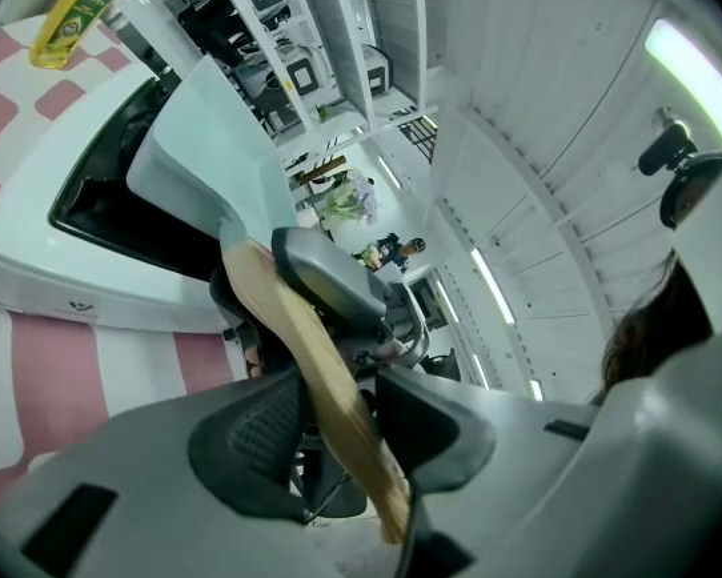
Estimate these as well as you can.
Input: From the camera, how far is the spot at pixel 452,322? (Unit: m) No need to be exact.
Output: 4.89 m
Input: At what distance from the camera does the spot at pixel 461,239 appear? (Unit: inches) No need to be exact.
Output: 139 in
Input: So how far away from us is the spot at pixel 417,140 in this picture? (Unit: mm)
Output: 3904 mm
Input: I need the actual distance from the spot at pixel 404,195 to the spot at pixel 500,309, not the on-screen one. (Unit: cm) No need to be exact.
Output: 327 cm
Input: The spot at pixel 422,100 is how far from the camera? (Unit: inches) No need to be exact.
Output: 43 in
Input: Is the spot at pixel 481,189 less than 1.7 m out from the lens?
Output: no
